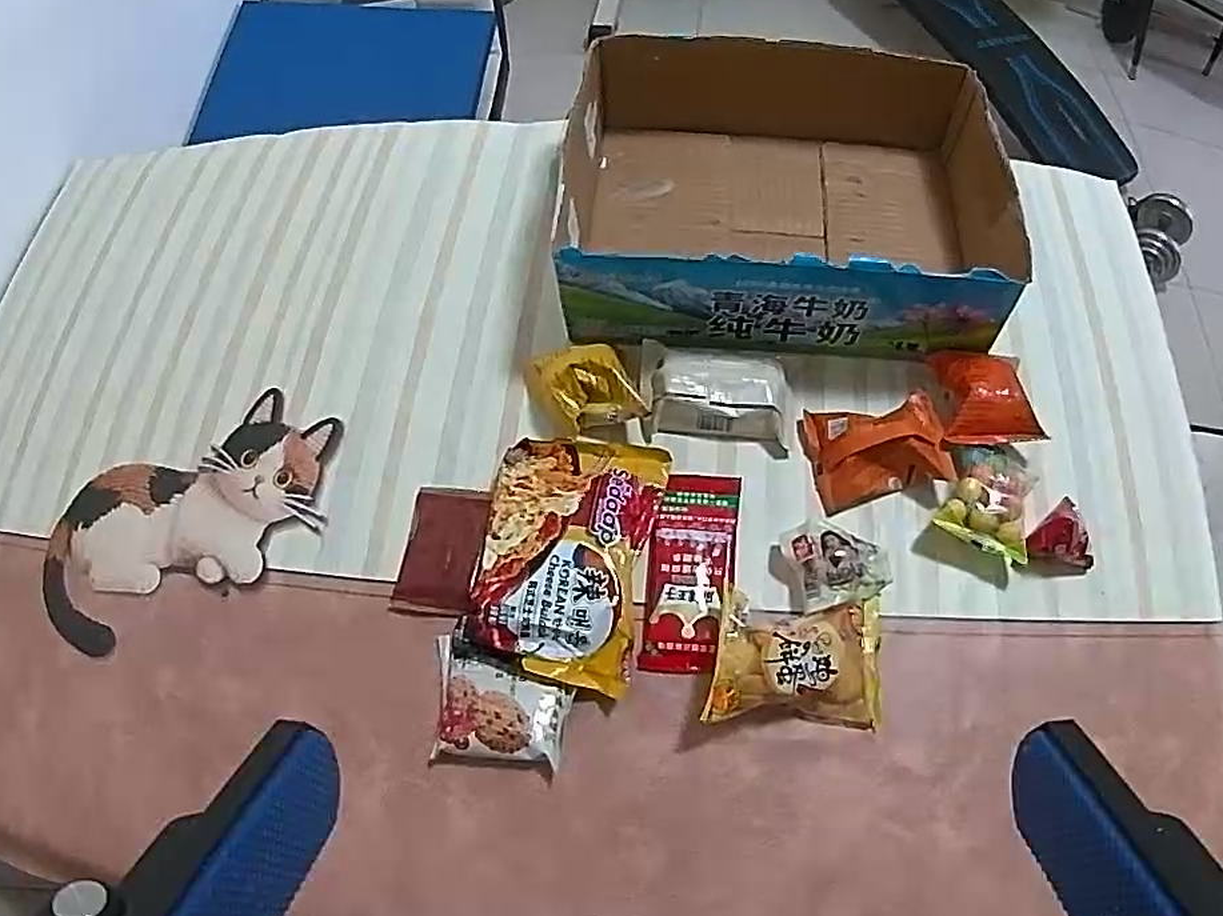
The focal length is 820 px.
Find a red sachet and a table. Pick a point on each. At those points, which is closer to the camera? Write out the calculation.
Red sachet: at (692, 574), depth ≈ 56.4 cm
Table: at (668, 859), depth ≈ 48.7 cm
Comparison: 48.7 < 56.4
Closer: table
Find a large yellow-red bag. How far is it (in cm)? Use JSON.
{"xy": [564, 567], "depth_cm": 53.3}
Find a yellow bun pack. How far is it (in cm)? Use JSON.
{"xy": [795, 663], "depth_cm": 50.6}
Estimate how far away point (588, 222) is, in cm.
67.3
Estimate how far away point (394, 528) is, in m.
0.580
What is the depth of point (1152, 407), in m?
0.636
